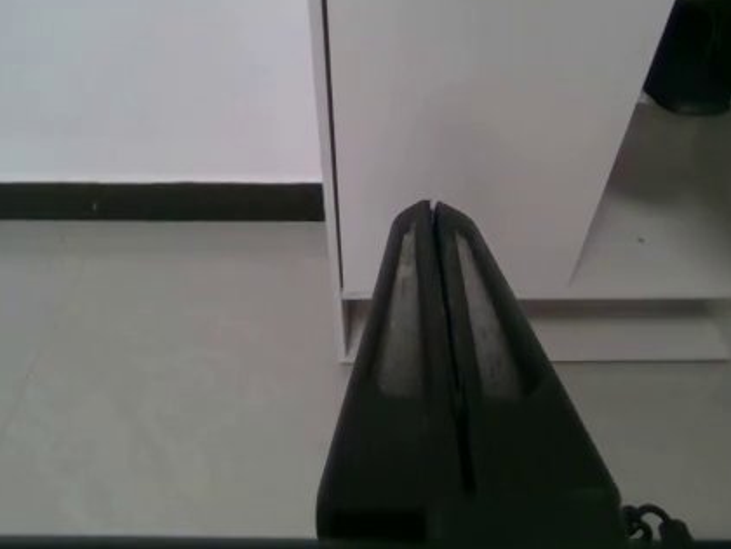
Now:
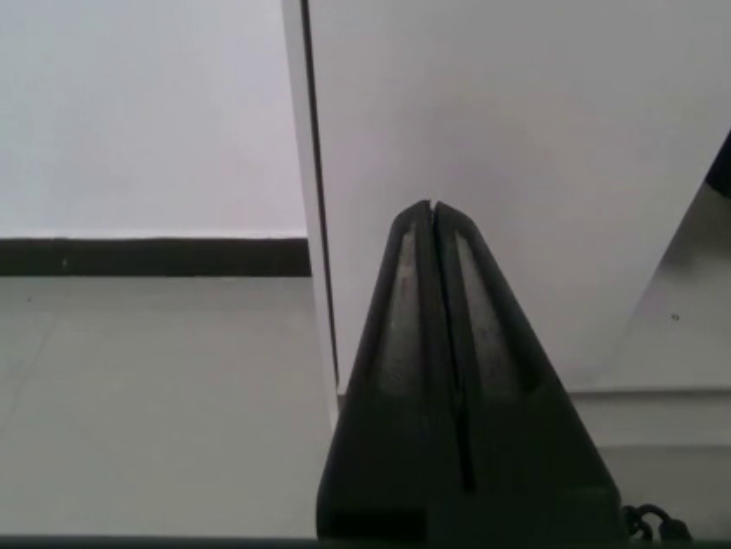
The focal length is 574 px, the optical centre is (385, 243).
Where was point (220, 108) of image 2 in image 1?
[240, 57]
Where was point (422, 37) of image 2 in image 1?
out of view
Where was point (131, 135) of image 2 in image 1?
[160, 82]
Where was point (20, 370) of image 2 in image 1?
[57, 297]
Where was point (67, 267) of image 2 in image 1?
[96, 210]
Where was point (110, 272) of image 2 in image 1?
[136, 215]
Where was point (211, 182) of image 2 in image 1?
[230, 127]
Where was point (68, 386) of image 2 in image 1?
[102, 310]
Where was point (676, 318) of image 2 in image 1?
[640, 239]
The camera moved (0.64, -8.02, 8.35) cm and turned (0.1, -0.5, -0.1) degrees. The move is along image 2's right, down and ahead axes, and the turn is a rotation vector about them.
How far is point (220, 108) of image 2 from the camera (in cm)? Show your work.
Match in image 1: (240, 57)
Lens distortion: small
Corrected for the turn = (240, 57) rotated by (-0.1, 0.5, 0.1) degrees = (246, 58)
Shift in y = 58 - 108 = -50 px
Pixels from centre = 58 - 243 = -185 px
Depth = (focal length × move down - pixels from centre × move ahead) / shift = (574 × (-8.02) - (-185) × 8.35) / (-50) = (-4603.48 - (-1544.75)) / (-50) = -3058.73 / (-50) = 61.2 cm
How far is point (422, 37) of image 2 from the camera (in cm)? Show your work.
Match in image 1: out of view, so can't triangulate
Depth by eye ≈ 26.5 cm
